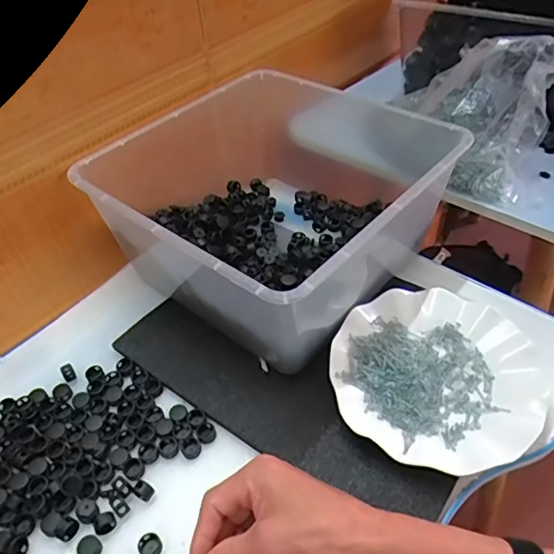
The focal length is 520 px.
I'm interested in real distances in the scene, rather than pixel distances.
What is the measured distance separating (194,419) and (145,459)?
53mm

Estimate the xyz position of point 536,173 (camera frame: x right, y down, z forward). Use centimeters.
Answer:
(30.7, -12.2, 61.4)

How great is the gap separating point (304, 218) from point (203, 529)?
1.294ft

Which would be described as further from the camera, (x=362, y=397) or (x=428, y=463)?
(x=362, y=397)

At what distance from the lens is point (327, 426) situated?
456 mm

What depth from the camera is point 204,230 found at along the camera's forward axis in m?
0.601

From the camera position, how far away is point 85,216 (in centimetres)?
55.9

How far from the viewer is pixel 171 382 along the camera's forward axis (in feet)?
1.648

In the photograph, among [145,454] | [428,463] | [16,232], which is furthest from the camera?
[16,232]

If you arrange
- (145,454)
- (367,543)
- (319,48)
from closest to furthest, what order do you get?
(367,543)
(145,454)
(319,48)

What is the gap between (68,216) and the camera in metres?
0.547

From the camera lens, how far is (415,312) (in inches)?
20.52

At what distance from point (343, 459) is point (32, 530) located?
0.255 meters

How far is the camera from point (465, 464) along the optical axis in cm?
40.8

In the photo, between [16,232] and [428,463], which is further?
[16,232]

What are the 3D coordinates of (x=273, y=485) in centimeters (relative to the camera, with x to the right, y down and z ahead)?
(-0.2, 14.2, 35.3)

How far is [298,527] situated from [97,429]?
0.747 ft

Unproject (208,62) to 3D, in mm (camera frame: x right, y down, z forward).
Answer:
(-80, -251, 606)

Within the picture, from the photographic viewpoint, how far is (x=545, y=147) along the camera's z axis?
0.661 m

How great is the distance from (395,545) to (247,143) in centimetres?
52.8

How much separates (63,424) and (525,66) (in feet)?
1.907

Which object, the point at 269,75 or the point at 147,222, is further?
the point at 269,75

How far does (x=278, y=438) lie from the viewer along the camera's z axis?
0.451 m
